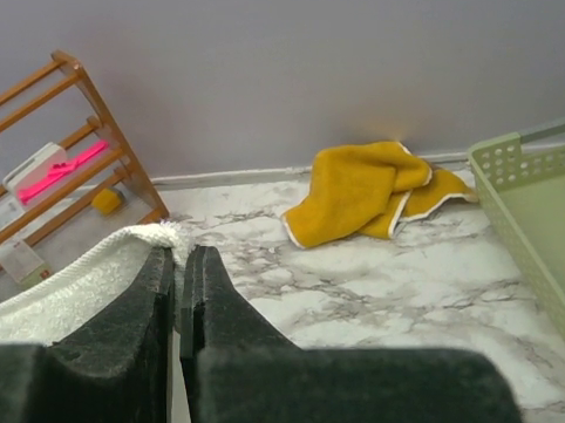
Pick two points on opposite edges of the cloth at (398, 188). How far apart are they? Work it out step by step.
True span ≈ 20.9 cm
Endpoints: (304, 199), (462, 181)
Span in pixels = √((462 − 304)² + (199 − 181)²) = 159 px
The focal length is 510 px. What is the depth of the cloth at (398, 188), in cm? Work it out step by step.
Depth = focal length × true span / span in pixels = 510 × 20.9 / 159 = 67.0 cm
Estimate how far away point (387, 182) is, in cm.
68.2
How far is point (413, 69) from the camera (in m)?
0.664
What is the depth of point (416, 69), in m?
0.663
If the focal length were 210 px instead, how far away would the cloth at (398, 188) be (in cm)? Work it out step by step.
Depth = focal length × true span / span in pixels = 210 × 20.9 / 159 = 27.6 cm
